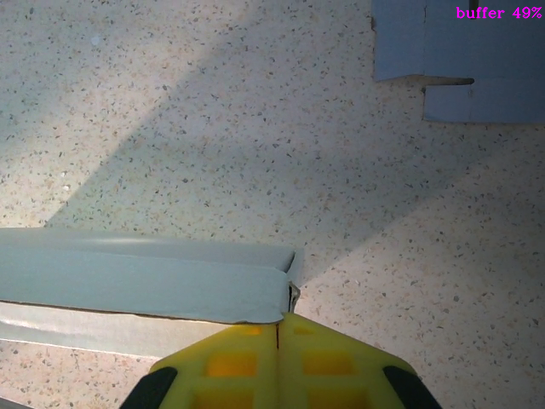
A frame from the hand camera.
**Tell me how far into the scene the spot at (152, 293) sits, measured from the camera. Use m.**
0.107 m

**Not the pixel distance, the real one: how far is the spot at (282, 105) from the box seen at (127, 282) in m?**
0.174 m

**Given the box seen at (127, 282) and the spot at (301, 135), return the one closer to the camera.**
the box seen at (127, 282)

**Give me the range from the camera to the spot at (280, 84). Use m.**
0.244 m

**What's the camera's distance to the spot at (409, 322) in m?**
0.221 m

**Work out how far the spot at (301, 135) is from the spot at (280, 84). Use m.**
0.041 m

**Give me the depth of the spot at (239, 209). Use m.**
0.239 m

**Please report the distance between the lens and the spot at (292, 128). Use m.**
0.241 m

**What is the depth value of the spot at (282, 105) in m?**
0.243 m

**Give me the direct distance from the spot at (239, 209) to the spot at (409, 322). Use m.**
0.139 m

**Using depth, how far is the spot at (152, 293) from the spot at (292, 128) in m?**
0.167 m

